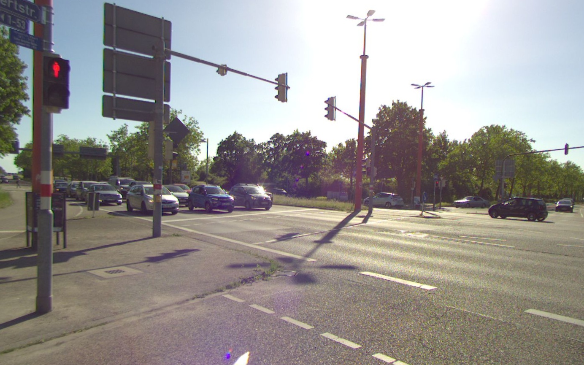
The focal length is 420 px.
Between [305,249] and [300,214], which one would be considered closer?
[305,249]

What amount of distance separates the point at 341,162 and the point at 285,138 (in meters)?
13.2

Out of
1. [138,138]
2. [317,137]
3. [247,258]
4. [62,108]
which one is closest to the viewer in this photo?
[62,108]

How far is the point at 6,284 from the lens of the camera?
6046mm

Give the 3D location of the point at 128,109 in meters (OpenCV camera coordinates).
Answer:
(-4.85, -2.06, 12.46)

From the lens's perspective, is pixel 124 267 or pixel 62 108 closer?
pixel 62 108

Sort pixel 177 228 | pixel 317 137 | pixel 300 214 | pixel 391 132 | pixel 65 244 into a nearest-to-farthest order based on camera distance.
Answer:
pixel 65 244, pixel 177 228, pixel 300 214, pixel 391 132, pixel 317 137

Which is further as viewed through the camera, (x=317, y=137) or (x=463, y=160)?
(x=317, y=137)

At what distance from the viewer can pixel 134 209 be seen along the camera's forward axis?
23802mm

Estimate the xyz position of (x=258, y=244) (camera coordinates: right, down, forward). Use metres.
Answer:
(-0.91, 1.61, 11.13)

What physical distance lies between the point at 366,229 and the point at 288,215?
6.34m

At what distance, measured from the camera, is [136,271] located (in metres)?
7.24

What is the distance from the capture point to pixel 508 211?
28329mm

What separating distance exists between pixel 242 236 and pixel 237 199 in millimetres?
14774

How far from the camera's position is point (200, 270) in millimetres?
7454

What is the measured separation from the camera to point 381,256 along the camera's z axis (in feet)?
31.8

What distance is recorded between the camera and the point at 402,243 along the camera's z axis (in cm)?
1209

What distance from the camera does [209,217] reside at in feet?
63.9

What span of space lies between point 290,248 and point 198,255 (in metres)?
2.63

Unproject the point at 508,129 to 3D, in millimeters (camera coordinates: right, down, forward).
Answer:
(36794, -8646, 72638)

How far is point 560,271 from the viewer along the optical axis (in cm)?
835

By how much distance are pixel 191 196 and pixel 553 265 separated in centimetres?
2005

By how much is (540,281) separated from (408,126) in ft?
175
